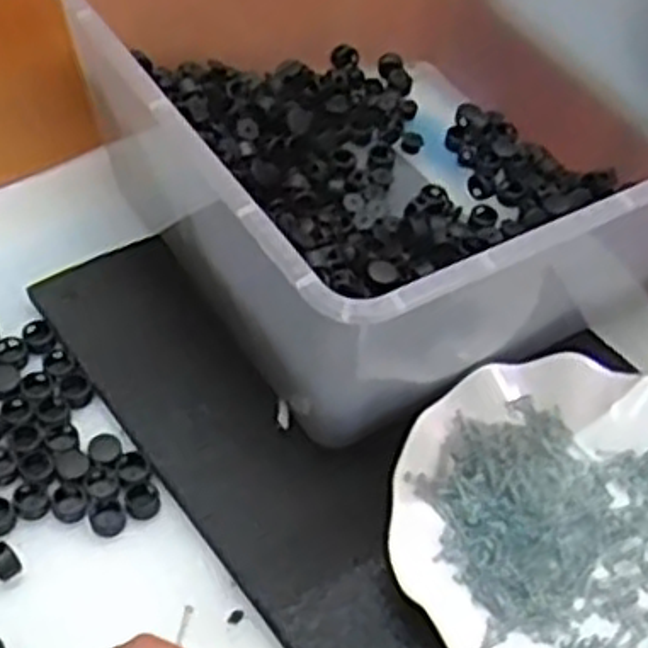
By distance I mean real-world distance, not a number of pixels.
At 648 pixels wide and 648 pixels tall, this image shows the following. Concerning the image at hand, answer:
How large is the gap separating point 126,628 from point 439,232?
11.11 inches

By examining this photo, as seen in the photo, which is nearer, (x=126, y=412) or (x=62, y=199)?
(x=126, y=412)

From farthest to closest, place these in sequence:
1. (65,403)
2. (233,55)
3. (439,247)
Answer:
(233,55) → (439,247) → (65,403)

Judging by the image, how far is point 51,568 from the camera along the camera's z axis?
47.8cm

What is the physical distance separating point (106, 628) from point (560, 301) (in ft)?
0.993

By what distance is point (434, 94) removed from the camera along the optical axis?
27.99 inches

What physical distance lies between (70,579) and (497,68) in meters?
0.446

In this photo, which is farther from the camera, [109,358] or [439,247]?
[439,247]

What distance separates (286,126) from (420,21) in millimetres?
150

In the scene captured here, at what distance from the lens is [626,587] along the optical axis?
19.22 inches

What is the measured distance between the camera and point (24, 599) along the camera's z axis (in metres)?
0.467

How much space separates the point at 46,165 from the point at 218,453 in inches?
9.29

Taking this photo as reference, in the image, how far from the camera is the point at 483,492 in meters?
0.492

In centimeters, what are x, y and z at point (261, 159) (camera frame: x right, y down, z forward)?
(-3.6, -9.4, 59.9)

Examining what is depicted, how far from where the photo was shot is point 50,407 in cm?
52.7

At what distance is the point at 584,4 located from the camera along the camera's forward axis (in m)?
0.642

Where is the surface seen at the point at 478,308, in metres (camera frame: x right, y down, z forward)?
(0.081, -0.008, 0.551)

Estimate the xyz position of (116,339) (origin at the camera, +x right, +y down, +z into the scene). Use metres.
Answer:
(-0.111, 0.008, 0.555)

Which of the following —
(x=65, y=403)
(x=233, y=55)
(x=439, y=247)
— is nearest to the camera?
(x=65, y=403)

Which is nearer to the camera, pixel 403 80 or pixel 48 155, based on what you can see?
pixel 48 155

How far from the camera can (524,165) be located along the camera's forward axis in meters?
0.661

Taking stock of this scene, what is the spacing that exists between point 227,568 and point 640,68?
385mm

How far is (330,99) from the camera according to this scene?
0.671 m
